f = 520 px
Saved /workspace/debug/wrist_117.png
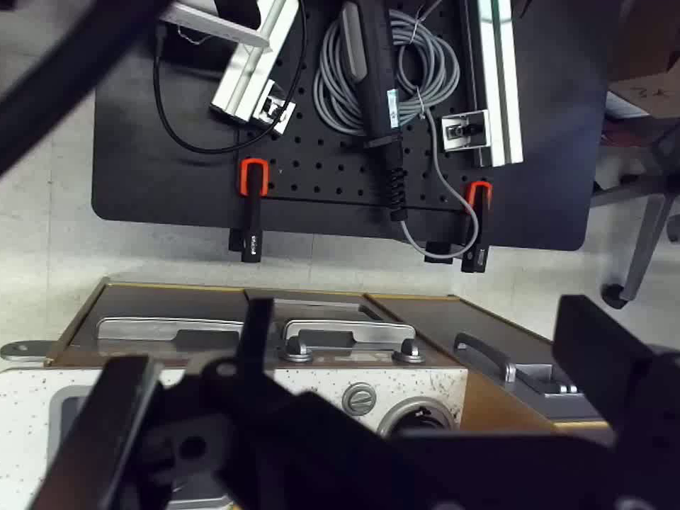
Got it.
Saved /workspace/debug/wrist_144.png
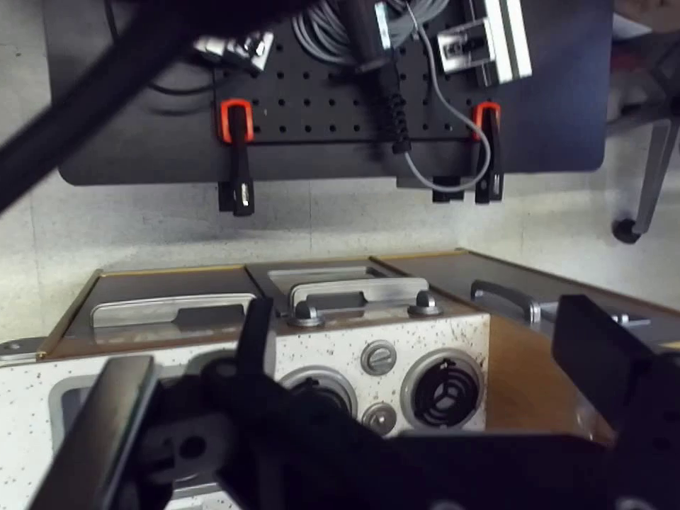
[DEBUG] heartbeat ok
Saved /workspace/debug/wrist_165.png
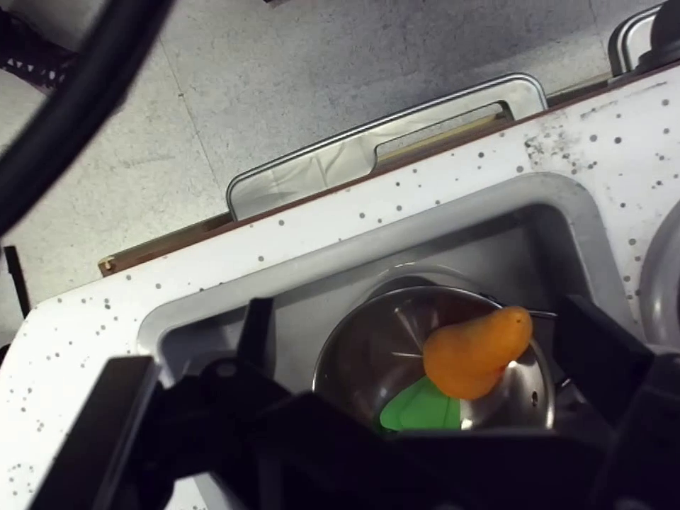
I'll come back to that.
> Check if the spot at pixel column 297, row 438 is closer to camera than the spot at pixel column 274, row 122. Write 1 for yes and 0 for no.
1
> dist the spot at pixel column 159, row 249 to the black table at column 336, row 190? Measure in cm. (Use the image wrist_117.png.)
77.9 centimeters
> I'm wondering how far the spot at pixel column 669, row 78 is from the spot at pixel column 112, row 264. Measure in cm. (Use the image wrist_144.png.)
141.6 centimeters
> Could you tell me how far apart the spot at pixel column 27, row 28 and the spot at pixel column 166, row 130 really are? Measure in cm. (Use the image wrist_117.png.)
83.2 centimeters
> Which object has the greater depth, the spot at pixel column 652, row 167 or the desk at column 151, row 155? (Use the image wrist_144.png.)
The spot at pixel column 652, row 167
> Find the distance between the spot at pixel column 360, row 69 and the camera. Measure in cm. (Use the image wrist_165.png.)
80.4 centimeters
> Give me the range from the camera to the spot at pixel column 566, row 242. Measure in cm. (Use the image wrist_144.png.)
146.4 centimeters
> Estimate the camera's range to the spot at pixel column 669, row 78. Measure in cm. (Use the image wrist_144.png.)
131.0 centimeters
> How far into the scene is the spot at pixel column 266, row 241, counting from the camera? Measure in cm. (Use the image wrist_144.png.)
123.7 centimeters
